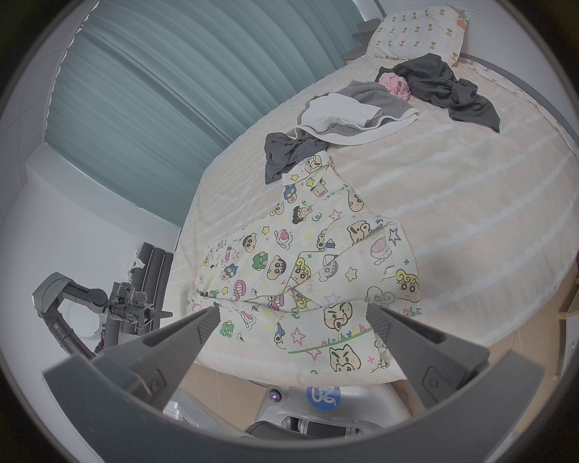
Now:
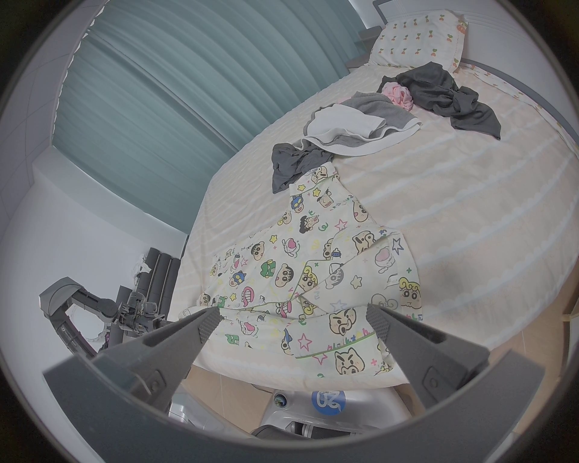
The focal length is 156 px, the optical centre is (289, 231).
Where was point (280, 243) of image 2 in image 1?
[272, 234]
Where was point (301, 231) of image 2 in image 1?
[294, 221]
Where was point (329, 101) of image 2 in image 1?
[324, 91]
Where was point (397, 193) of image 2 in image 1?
[394, 182]
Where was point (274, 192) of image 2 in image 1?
[267, 182]
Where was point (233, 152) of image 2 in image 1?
[227, 144]
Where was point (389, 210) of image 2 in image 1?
[385, 199]
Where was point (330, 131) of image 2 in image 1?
[325, 120]
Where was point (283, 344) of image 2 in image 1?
[276, 338]
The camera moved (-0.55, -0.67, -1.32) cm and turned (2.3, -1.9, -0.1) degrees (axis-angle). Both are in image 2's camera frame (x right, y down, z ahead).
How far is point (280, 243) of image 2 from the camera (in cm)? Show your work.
Same point in image 1: (272, 234)
Lens distortion: small
Without the rotation = (272, 234) rotated by (-2.3, 1.9, 0.1) degrees = (277, 240)
Parallax in x = 277 − 280 = -3 px, too small to triangulate
Depth by eye ≈ 39.7 cm
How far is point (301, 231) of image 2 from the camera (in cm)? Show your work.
Same point in image 1: (294, 221)
Lens distortion: small
Without the rotation = (294, 221) rotated by (-2.3, 1.9, 0.1) degrees = (299, 227)
Parallax in y = 227 − 231 = -4 px, too small to triangulate
Depth by eye ≈ 36.6 cm
